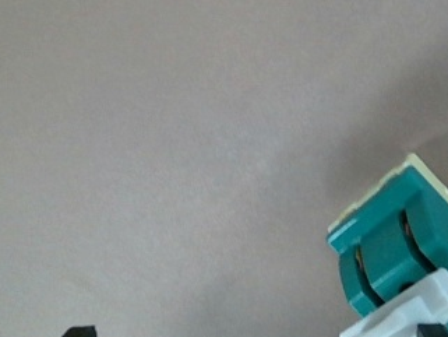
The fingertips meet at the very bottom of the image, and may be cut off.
- Which gripper-frame move puts the fingers right at the white lever? A rough figure will do.
- 4 cm to the right, 0 cm down and 1 cm forward to reach the white lever.
